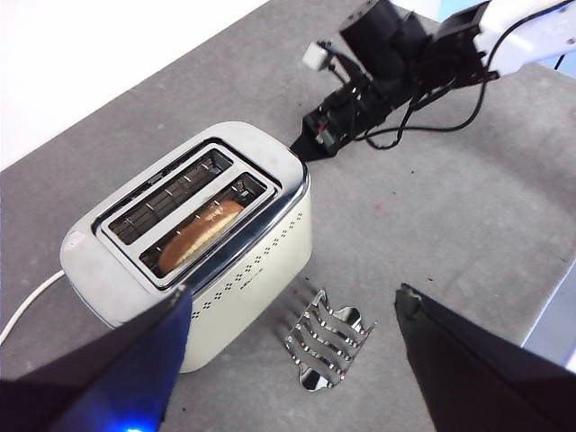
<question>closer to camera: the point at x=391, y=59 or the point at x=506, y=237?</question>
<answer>The point at x=391, y=59</answer>
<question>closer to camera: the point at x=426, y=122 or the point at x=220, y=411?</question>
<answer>The point at x=220, y=411</answer>
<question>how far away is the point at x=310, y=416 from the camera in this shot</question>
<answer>46.6 cm</answer>
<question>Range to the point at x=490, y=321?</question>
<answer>51.2 cm</answer>
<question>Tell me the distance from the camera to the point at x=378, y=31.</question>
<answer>46.4 cm</answer>
